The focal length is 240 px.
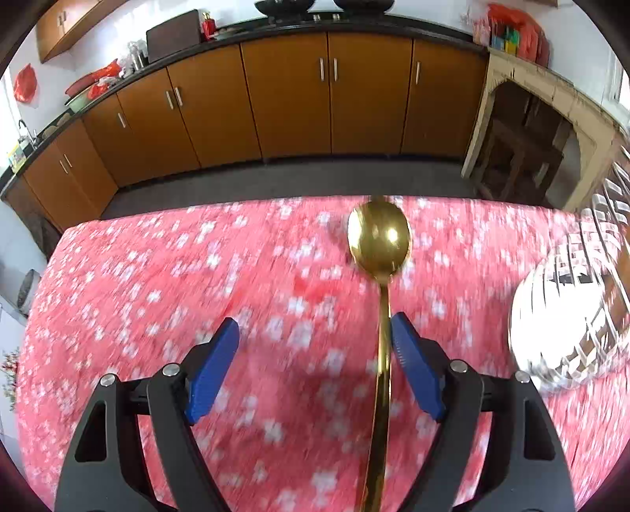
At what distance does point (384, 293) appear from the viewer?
0.413ft

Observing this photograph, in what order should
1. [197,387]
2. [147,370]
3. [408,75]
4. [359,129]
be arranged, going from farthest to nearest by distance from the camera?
[359,129], [408,75], [147,370], [197,387]

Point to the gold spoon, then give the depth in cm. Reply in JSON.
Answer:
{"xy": [378, 252], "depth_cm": 12.9}

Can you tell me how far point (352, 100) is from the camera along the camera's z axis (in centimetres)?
94.4

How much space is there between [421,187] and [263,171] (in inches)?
32.40

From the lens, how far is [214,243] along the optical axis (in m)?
0.156

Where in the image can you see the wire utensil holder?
[566,323]

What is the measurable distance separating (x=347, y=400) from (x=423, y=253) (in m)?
0.098

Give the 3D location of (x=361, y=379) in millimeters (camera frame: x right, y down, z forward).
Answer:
(22, 59, 104)

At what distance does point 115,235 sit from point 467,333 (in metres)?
0.284

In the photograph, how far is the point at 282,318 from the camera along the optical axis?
0.124 metres

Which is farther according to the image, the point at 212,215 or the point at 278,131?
the point at 278,131

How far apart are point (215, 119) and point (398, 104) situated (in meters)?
0.890

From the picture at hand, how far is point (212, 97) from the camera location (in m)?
0.890

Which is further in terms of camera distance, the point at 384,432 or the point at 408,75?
the point at 408,75

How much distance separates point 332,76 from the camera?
0.848m

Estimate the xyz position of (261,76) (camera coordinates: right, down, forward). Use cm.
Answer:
(-23.1, -78.7, 83.3)

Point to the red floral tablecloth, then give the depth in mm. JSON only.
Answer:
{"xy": [158, 295], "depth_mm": 135}

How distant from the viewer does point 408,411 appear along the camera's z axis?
92mm

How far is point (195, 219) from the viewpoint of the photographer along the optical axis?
0.172 m
